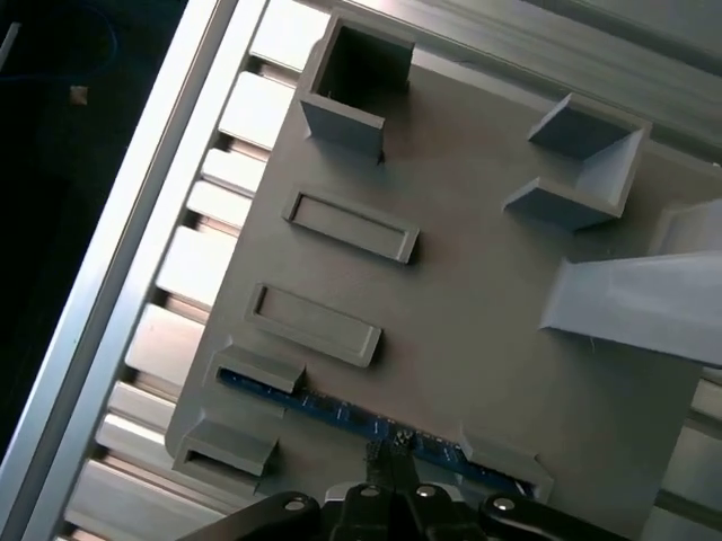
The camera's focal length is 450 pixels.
(1) Is it the spot at 71,34 or the spot at 168,194 that's farther from the camera?
1. the spot at 168,194
2. the spot at 71,34
Solution: 2
(2) What's the front-to-back distance from the spot at 592,429 to the spot at 20,380, relative to the camera?
1. 18 in
2. 32 in
3. 107 in
4. 58 in
Solution: 2
(3) What depth does the camera see the spot at 588,242 at?
1. 8 in
2. 4 in
Solution: 1
